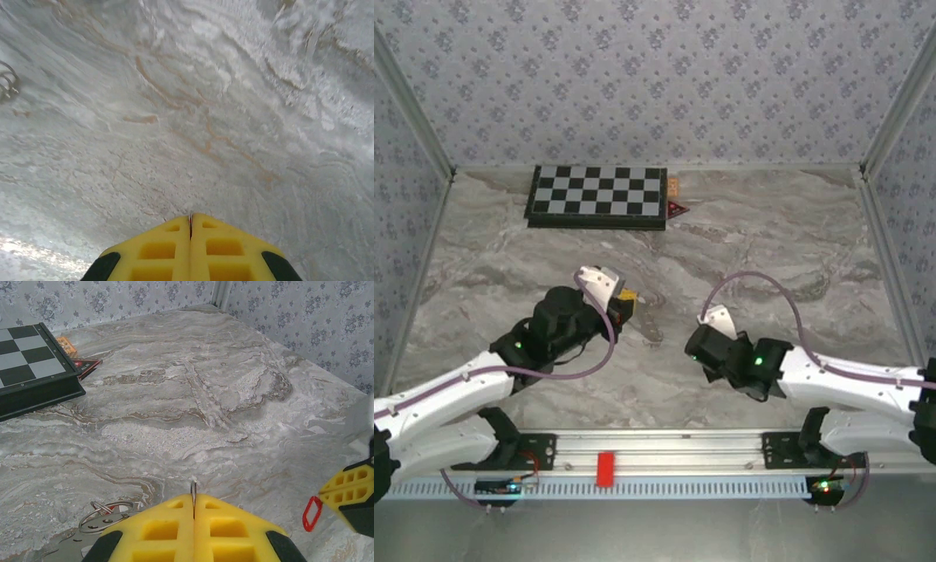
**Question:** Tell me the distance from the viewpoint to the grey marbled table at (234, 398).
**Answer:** The camera sees the grey marbled table at (234, 398) at a depth of 43.8 cm.

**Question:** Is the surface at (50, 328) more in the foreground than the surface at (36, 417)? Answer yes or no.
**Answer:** no

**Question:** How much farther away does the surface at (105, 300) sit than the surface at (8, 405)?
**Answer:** With the surface at (8, 405) set to zero depth, the surface at (105, 300) sits at 24.2 cm.

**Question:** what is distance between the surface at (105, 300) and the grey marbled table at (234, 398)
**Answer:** A string stretched from the surface at (105, 300) to the grey marbled table at (234, 398) would measure 40.0 cm.

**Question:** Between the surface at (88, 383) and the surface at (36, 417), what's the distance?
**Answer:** The 3D distance between the surface at (88, 383) and the surface at (36, 417) comes to 10.1 cm.

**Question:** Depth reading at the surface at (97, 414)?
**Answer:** The surface at (97, 414) lies at roughly 35.5 cm from the camera.

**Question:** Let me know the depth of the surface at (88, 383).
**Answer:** The camera sees the surface at (88, 383) at a depth of 39.8 cm.

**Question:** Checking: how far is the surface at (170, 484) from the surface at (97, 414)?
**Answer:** The surface at (97, 414) lies at a distance from the surface at (170, 484) of about 16.0 cm.

